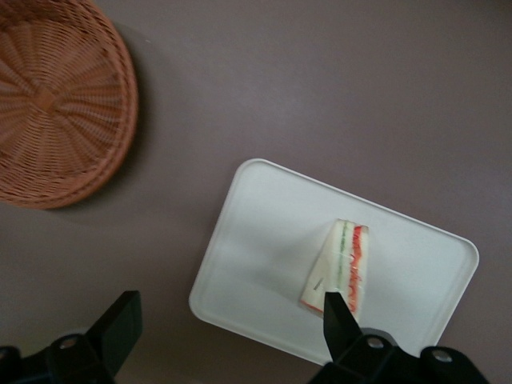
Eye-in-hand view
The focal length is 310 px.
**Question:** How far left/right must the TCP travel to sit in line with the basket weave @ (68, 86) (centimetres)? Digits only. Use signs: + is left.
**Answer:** +25.3

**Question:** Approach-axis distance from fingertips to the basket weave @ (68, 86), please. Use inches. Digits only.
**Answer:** 11.9

